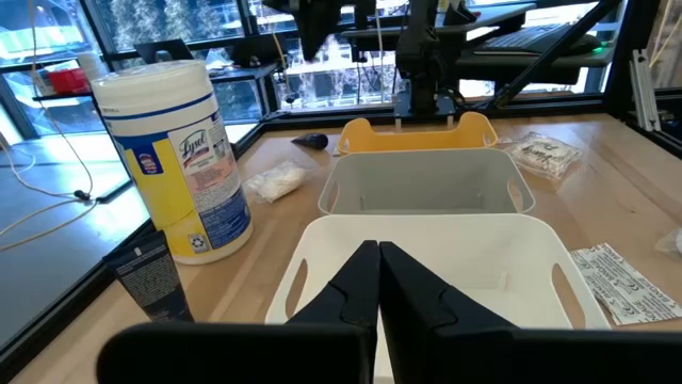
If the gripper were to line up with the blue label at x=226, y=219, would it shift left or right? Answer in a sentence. From the hand's current position, the blue label at x=226, y=219 is to the left.
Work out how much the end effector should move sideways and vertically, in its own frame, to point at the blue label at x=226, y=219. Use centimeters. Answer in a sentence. The in-plane displacement from the gripper axis to the blue label at x=226, y=219 amounts to 14.6cm left and 10.4cm down.
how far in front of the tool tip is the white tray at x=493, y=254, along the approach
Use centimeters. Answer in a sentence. The forward distance from the fingertips along the gripper's axis to the white tray at x=493, y=254 is 15.9cm.
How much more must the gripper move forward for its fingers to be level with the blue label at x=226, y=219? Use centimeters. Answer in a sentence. The approach depth from the fingertips to the blue label at x=226, y=219 is about 26.4cm.
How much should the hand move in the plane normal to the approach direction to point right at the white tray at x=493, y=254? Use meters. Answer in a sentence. To line the gripper up with the white tray at x=493, y=254 in its own frame, it should move 0.115m right and 0.090m down.
